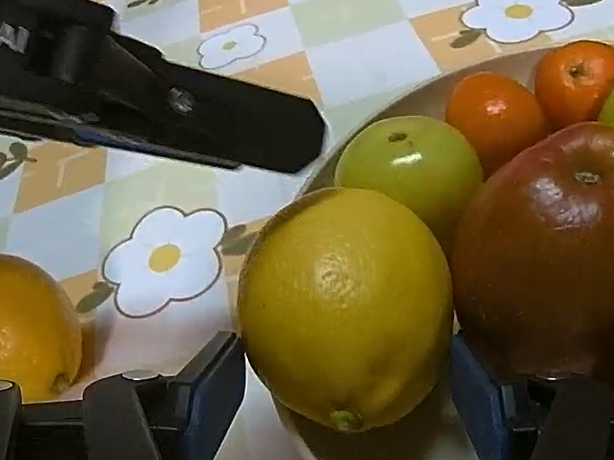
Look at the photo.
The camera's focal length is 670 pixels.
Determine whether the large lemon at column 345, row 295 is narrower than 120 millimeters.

Yep.

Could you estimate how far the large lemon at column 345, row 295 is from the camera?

132 millimeters.

